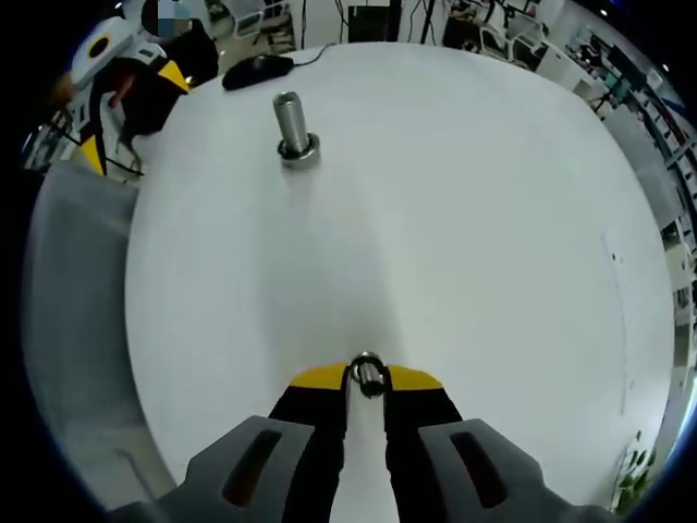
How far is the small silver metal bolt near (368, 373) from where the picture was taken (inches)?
About 4.6 inches from the camera.
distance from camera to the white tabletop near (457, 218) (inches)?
Around 6.7 inches.
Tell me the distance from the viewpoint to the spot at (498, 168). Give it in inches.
It's 7.3 inches away.
